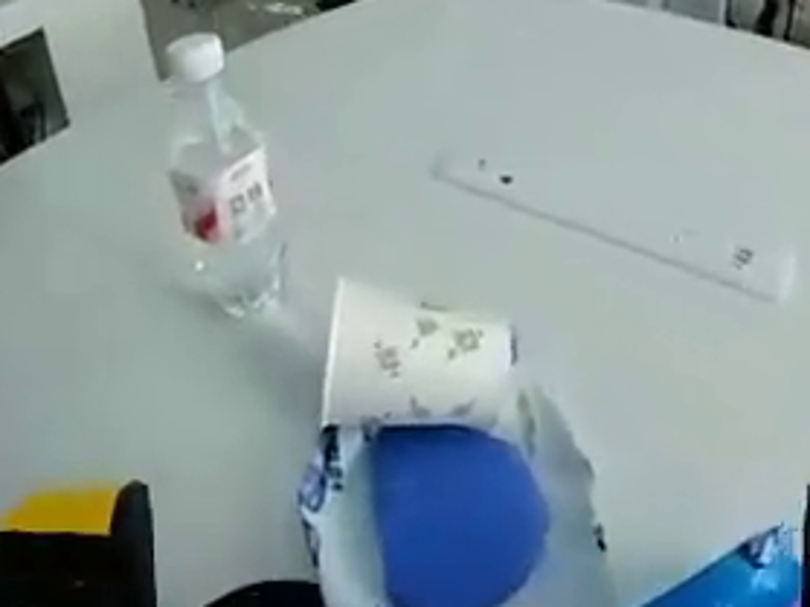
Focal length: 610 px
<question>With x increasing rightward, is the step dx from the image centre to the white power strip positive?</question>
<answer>yes</answer>
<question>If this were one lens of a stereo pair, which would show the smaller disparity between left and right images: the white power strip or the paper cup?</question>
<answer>the white power strip</answer>
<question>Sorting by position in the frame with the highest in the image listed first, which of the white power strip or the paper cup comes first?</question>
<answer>the white power strip</answer>
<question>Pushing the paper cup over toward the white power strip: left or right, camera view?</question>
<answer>right</answer>
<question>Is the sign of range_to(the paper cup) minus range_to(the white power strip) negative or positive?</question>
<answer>negative</answer>
